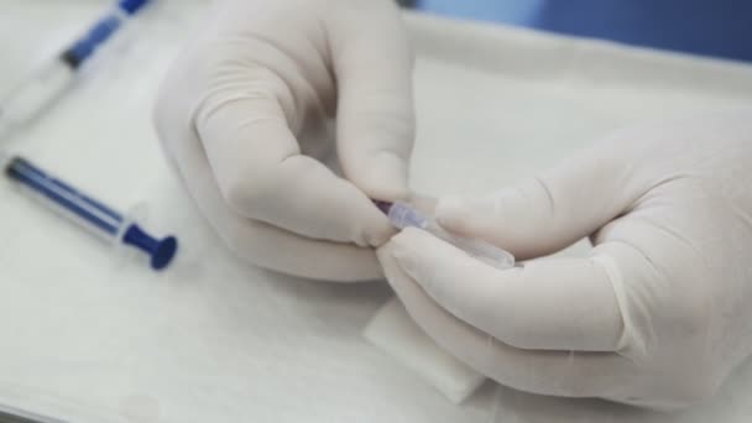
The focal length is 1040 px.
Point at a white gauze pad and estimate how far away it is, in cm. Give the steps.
Pixel: (421, 353)
Opposite edges: (375, 316), (471, 392)
Size in the image = sqrt((471 - 375)^2 + (392 - 316)^2) = 122 px
True size ≈ 4.2 cm
Distance from the camera = focal length * true size / size in the image = 1040 * 4.2 / 122 = 35.8 cm
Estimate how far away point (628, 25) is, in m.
0.507
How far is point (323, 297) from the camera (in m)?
0.376
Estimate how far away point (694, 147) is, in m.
0.334
